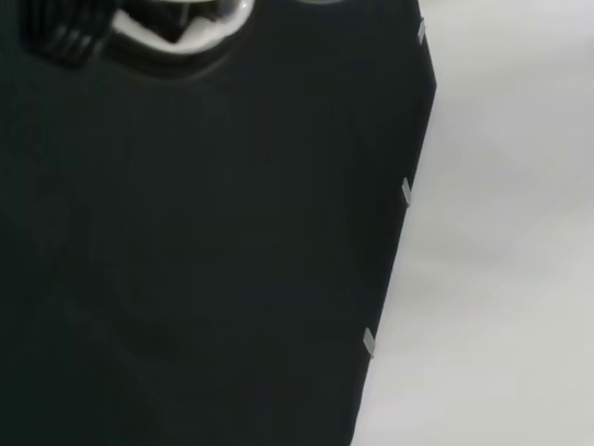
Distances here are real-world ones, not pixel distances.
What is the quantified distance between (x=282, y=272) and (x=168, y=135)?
20.3 cm

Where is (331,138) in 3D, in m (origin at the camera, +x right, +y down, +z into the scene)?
(0.038, -0.093, 0.729)

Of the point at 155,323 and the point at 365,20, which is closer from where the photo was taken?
the point at 155,323

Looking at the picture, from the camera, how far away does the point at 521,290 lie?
0.821 meters

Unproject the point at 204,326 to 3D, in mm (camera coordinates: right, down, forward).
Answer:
(-70, 78, 507)

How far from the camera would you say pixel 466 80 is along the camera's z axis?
110.2 cm

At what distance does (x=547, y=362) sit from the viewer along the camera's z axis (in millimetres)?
752

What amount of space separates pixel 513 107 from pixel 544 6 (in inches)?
10.03

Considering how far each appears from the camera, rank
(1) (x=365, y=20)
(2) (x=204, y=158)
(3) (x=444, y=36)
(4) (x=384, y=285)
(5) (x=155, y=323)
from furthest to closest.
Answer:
(3) (x=444, y=36) > (4) (x=384, y=285) > (1) (x=365, y=20) > (2) (x=204, y=158) > (5) (x=155, y=323)

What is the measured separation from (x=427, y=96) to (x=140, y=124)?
0.735m

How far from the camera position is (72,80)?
38.8 cm

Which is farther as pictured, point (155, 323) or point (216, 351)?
point (216, 351)

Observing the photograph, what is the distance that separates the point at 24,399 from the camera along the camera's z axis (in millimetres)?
357

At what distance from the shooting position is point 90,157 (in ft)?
1.311

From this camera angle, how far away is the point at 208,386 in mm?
512

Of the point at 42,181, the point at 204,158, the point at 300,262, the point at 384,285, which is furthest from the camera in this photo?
the point at 384,285

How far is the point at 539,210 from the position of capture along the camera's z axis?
0.887 meters

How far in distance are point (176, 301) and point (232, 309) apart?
76mm

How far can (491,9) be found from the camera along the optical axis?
120.1cm

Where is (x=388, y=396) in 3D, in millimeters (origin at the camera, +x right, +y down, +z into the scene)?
(108, 205, 794)

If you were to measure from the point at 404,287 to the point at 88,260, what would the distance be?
556 millimetres

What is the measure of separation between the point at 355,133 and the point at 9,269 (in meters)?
0.513

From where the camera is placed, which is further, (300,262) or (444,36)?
(444,36)
